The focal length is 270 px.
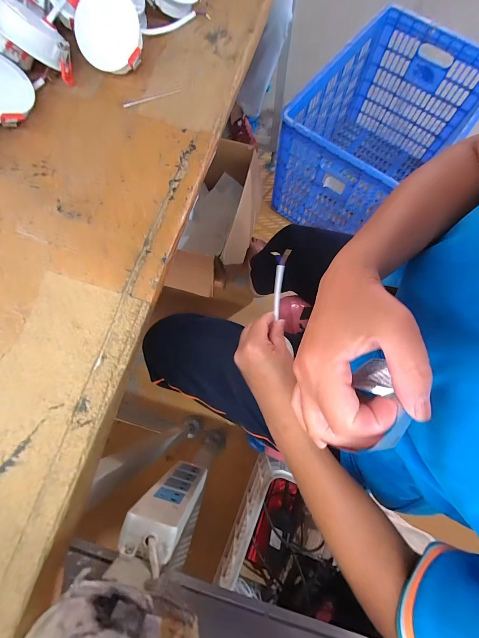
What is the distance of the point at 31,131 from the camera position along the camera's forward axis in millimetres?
310

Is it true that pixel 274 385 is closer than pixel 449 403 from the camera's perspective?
No

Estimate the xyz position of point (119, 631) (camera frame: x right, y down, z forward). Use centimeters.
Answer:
(-7.1, 18.8, 16.6)

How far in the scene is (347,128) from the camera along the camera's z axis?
127.8cm

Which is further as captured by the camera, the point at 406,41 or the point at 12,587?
the point at 406,41

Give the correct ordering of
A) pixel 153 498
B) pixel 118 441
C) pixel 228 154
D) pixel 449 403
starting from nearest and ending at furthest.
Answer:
1. pixel 449 403
2. pixel 153 498
3. pixel 118 441
4. pixel 228 154

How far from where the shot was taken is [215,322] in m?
0.434

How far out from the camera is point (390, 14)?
3.115 feet

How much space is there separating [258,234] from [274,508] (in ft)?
3.151

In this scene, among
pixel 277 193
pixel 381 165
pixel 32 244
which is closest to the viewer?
pixel 32 244

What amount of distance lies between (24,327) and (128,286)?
98 mm

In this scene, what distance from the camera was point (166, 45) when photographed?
337mm

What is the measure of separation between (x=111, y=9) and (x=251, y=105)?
2.564 ft

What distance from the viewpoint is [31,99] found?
0.304 meters

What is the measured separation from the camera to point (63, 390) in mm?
233

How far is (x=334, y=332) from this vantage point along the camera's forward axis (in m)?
0.161

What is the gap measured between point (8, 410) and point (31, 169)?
244 mm

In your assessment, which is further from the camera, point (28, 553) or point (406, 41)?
point (406, 41)

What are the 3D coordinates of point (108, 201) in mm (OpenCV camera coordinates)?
(-133, -121, 282)

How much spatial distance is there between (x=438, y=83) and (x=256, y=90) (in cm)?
71.9

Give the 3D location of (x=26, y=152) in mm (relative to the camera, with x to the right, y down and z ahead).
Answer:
(-230, -181, 301)

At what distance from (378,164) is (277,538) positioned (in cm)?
149.1

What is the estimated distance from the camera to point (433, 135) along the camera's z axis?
1142 mm
